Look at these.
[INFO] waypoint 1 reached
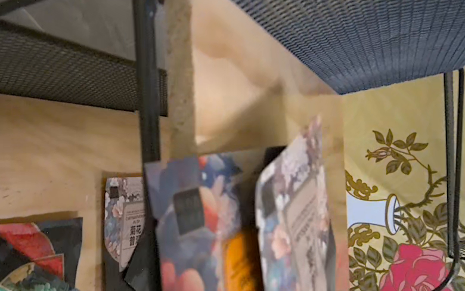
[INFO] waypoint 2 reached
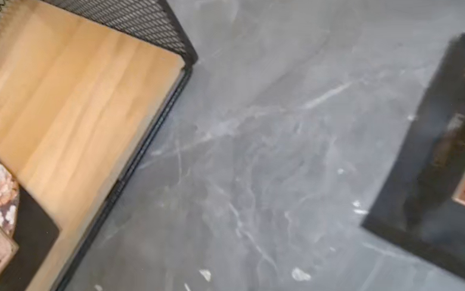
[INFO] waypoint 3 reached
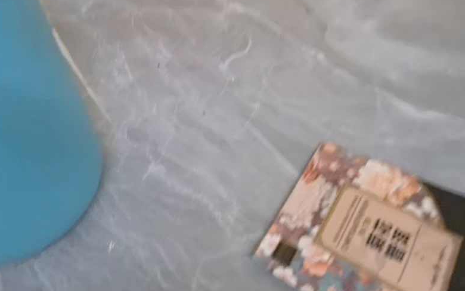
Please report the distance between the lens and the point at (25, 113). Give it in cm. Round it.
14 centimeters

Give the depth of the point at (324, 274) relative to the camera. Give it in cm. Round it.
18 centimeters

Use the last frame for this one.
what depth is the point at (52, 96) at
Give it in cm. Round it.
16 centimeters

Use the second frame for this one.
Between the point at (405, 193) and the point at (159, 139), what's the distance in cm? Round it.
10 centimeters

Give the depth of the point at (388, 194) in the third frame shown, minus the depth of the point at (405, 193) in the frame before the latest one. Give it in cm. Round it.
5 centimeters

